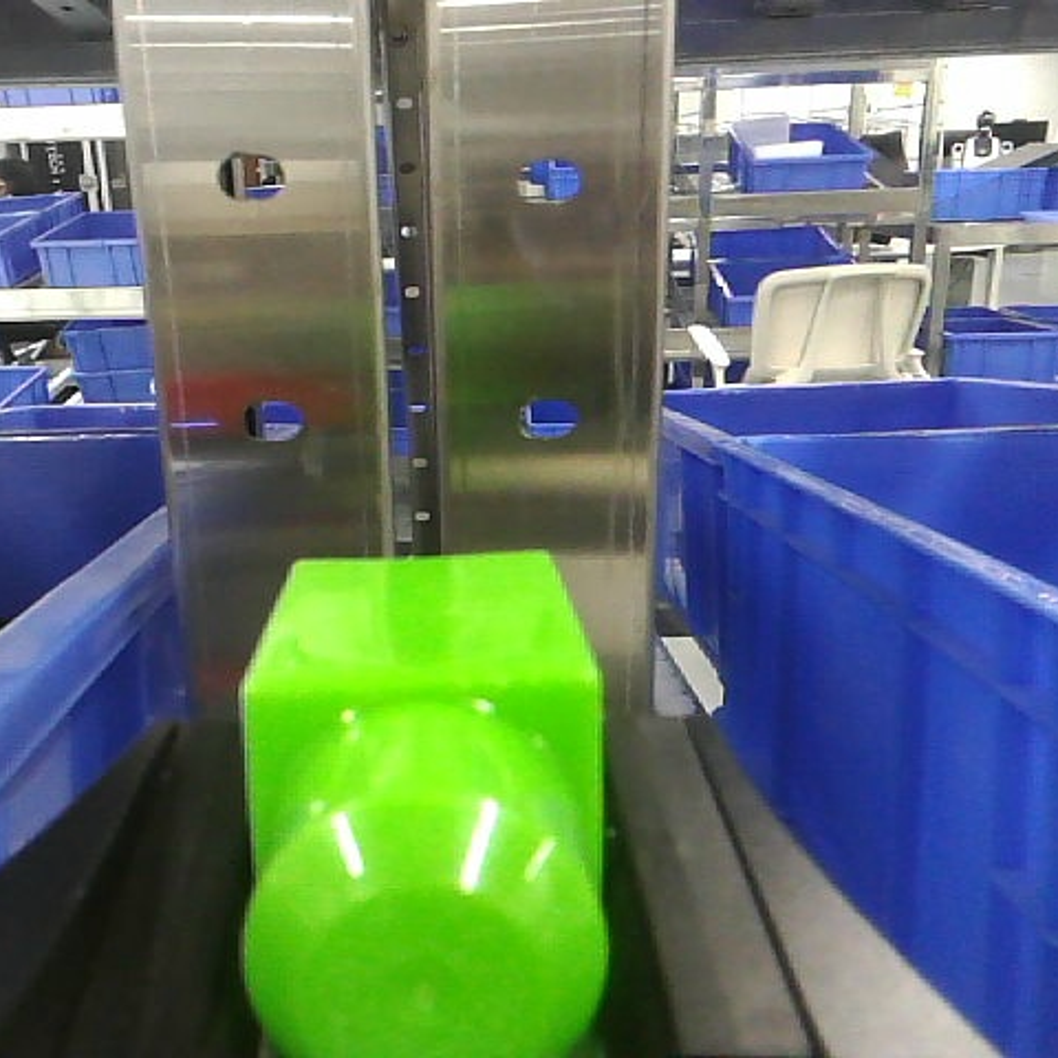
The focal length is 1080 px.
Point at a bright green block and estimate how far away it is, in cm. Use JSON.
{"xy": [417, 664], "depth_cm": 9.2}
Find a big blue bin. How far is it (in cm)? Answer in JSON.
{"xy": [920, 664], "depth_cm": 31.9}
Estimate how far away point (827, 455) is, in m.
0.610
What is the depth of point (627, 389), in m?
0.206
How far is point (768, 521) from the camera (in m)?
0.472
